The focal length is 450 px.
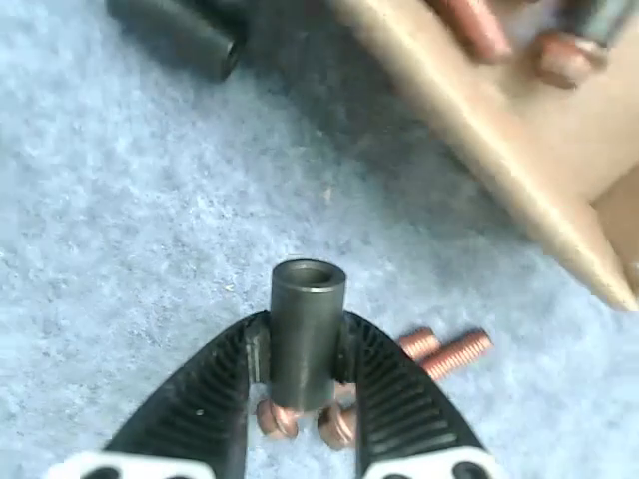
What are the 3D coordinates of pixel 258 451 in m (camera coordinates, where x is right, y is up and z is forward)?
(-0.030, -0.087, 0.187)

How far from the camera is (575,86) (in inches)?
4.99

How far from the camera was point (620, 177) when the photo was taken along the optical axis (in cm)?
14.3

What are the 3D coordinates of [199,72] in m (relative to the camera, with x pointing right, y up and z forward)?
(-0.039, 0.049, 0.132)

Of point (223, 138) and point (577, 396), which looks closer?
point (223, 138)

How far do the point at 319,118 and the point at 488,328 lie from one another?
97mm

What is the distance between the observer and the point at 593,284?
10.8 cm

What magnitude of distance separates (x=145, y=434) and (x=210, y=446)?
1.2 centimetres

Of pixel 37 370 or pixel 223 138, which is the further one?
pixel 37 370

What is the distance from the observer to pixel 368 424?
0.282 feet

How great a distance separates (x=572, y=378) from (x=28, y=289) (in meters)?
0.203

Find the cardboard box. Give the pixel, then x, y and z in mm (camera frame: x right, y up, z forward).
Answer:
[480,150], at (31, 19, 93)

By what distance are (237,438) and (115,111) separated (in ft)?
0.340

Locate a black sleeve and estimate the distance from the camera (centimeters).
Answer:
[306, 339], 10.9 centimeters

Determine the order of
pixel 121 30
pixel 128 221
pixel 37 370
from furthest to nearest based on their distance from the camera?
pixel 37 370, pixel 128 221, pixel 121 30

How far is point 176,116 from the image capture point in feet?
0.450

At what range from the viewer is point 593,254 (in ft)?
0.344

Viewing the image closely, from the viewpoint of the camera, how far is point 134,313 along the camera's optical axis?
0.536 feet

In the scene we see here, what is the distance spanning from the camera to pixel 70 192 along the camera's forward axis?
0.480 ft
